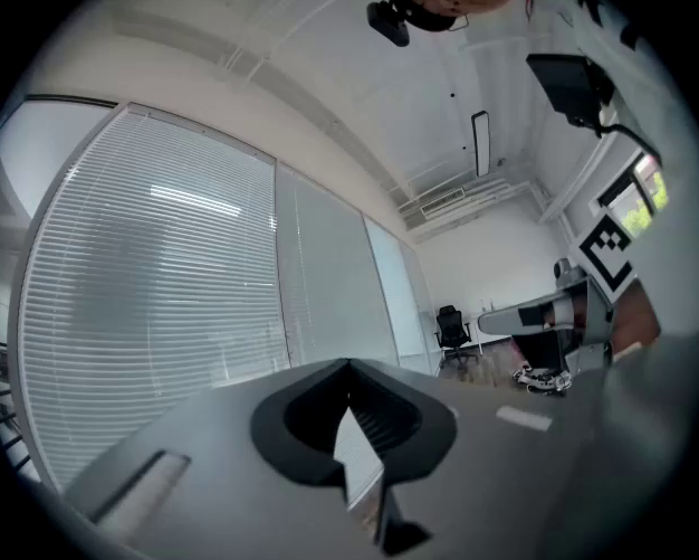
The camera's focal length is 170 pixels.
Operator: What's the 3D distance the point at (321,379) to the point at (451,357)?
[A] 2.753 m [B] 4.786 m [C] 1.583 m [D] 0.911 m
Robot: [A] 2.753 m
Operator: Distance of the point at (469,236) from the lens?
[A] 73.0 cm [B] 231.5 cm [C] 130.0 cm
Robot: [B] 231.5 cm
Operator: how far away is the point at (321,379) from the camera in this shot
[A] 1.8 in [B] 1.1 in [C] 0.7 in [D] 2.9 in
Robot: [D] 2.9 in
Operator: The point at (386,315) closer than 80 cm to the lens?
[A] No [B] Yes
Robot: [A] No
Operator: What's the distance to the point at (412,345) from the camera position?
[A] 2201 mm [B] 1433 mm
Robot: [B] 1433 mm
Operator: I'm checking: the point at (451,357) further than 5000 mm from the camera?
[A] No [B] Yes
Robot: [A] No
